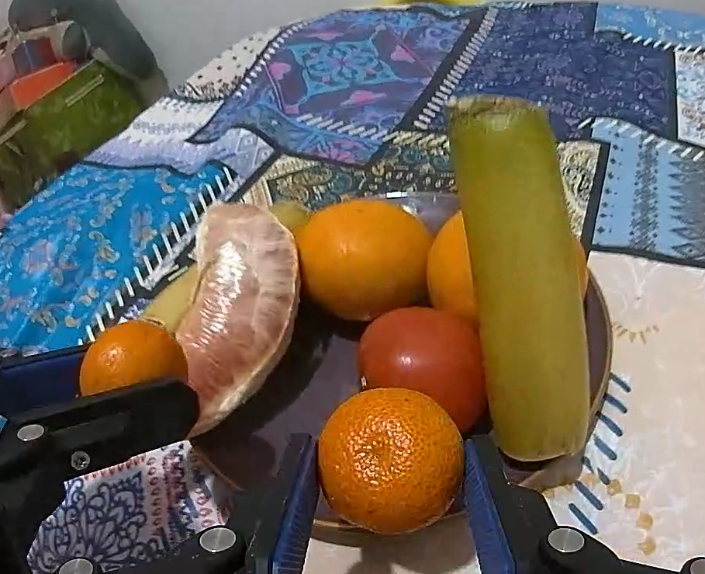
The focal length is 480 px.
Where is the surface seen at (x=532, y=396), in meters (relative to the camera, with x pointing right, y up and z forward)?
(0.053, -0.032, 0.133)

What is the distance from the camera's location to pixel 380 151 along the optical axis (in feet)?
1.15

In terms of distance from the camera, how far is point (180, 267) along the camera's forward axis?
0.29 m

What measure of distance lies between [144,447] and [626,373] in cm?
17.6

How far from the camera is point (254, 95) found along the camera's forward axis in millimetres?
405

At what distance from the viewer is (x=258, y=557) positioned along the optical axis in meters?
0.07

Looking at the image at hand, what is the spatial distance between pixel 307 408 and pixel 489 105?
0.450 ft

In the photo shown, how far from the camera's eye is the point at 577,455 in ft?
0.51

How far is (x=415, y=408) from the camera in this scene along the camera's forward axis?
0.365 feet

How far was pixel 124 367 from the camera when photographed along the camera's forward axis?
4.74 inches

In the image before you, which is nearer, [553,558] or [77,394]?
[553,558]

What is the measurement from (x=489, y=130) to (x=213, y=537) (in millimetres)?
120

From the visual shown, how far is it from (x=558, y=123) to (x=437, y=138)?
0.297ft

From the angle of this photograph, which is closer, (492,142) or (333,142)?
(492,142)

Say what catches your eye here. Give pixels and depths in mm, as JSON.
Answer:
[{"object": "green box", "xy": [51, 129], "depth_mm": 1156}]

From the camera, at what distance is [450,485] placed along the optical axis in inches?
4.07

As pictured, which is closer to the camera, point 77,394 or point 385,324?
point 77,394

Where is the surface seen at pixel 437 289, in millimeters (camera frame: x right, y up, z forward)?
(33, -1, 186)
